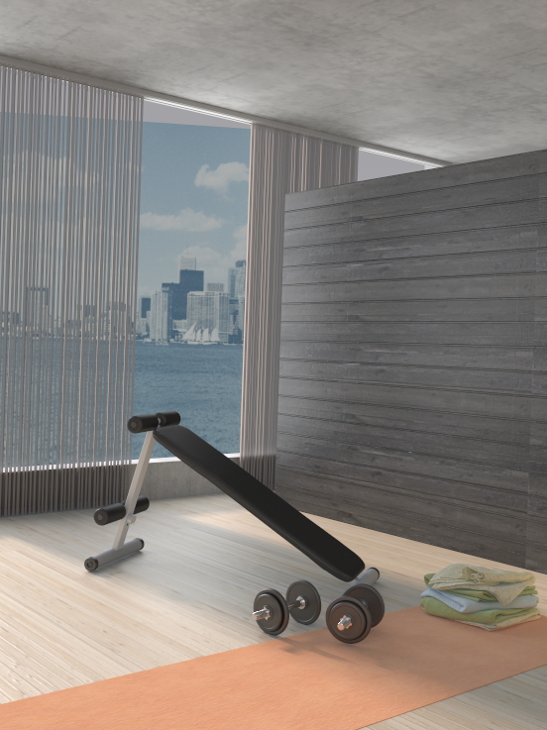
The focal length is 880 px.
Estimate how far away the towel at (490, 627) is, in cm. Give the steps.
Edge pixels: (425, 612), (539, 611)
True size ≈ 47.9 cm
Size in pixels = sqrt((539 - 425)^2 + (612 - 611)^2) = 114 px
Depth = focal length * true size / size in pixels = 880 * 47.9 / 114 = 369.8 cm
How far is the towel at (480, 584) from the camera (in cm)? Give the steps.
Edge pixels: (425, 576), (532, 588)
True size ≈ 45.5 cm
Size in pixels = sqrt((532 - 425)^2 + (588 - 576)^2) = 108 px
Depth = focal length * true size / size in pixels = 880 * 45.5 / 108 = 370.7 cm
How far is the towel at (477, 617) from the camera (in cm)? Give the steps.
Edge pixels: (420, 600), (534, 612)
True size ≈ 47.9 cm
Size in pixels = sqrt((534 - 420)^2 + (612 - 600)^2) = 115 px
Depth = focal length * true size / size in pixels = 880 * 47.9 / 115 = 366.5 cm
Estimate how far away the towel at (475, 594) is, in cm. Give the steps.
Edge pixels: (424, 580), (532, 589)
True size ≈ 46.3 cm
Size in pixels = sqrt((532 - 424)^2 + (589 - 580)^2) = 108 px
Depth = focal length * true size / size in pixels = 880 * 46.3 / 108 = 377.3 cm
